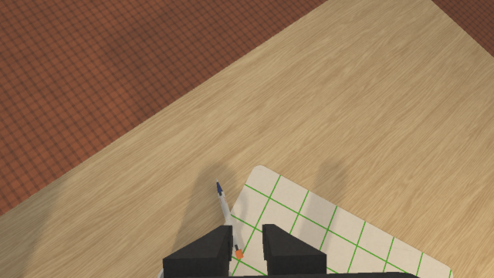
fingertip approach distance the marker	13.3in
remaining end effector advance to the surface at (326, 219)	14.8in
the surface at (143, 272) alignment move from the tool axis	left: 6.4in, then down: 8.0in
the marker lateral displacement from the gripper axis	left: 1.2in
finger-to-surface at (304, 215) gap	16.2in
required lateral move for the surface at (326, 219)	right
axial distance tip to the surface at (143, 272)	11.6in
